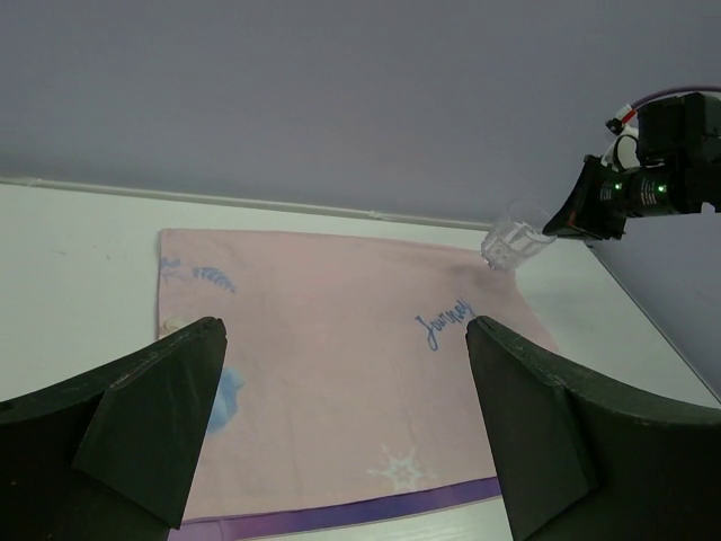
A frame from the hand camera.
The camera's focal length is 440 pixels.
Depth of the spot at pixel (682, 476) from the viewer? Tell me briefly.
It's roughly 54 mm from the lens.
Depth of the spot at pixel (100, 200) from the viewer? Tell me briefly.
It's roughly 637 mm from the lens.
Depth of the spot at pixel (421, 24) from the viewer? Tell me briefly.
It's roughly 610 mm from the lens.
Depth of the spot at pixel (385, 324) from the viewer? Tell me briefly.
It's roughly 612 mm from the lens.
